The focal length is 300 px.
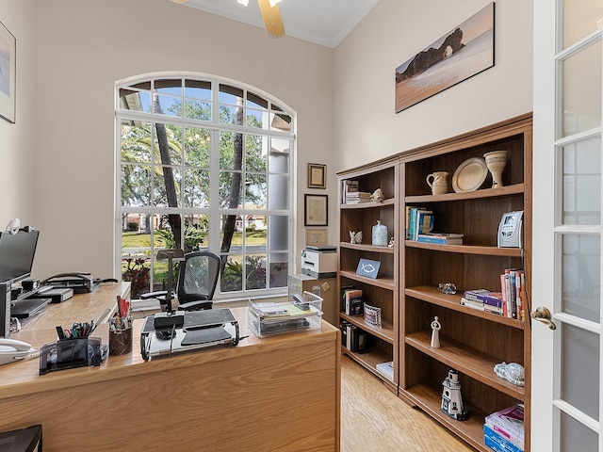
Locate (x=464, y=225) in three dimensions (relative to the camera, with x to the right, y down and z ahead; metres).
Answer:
(1.18, 0.00, 2.21)

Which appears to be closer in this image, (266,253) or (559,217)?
(559,217)

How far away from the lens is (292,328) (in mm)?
1352

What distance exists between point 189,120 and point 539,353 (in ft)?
11.2

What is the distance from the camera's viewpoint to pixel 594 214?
1.15m

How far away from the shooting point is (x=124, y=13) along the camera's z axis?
2.94 metres

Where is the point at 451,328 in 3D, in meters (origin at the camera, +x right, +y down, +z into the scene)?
(1.13, 0.77, 2.29)

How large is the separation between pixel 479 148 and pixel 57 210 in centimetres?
347

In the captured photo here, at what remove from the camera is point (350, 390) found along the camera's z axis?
2461 millimetres

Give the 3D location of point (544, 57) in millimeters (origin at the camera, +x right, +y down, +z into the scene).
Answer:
(1070, -742, 1342)

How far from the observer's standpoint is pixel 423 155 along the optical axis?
2195 millimetres

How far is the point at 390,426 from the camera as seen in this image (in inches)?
79.9

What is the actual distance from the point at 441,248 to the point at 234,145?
251cm

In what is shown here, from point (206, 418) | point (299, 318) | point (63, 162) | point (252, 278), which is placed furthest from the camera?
point (252, 278)

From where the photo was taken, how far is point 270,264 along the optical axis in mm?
3693

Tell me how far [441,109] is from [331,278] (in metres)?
1.89

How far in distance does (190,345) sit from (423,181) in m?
2.06

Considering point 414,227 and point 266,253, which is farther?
point 266,253

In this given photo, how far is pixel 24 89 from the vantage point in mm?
2445

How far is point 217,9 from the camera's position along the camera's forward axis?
3.24 meters

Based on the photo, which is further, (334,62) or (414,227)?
(334,62)

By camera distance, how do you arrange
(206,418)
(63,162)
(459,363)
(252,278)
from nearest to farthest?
(206,418) < (459,363) < (63,162) < (252,278)

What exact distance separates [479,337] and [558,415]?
813 millimetres
